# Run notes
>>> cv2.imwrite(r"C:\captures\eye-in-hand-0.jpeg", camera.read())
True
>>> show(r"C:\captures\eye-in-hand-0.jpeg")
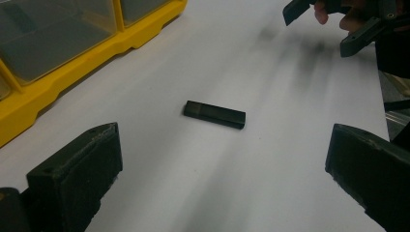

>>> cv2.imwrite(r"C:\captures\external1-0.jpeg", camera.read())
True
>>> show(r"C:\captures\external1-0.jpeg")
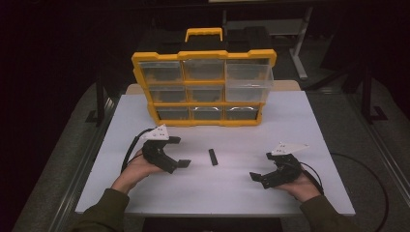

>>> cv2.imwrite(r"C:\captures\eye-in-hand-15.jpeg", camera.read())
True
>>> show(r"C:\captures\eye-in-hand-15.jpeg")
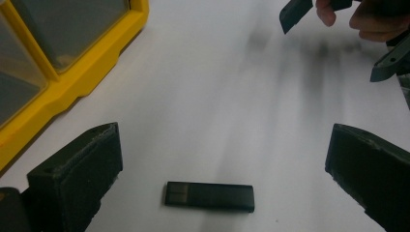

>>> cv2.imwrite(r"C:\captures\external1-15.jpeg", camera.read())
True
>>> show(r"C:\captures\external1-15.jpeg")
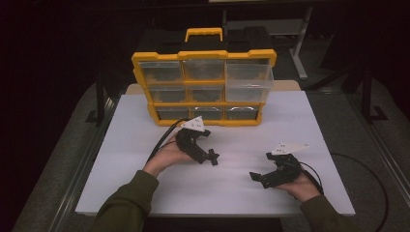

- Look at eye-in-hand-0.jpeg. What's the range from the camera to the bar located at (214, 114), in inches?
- About 8.1 in
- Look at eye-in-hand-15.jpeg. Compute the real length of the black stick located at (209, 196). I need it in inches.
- About 2.4 in
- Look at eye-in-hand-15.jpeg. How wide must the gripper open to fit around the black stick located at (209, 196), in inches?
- About 0.6 in
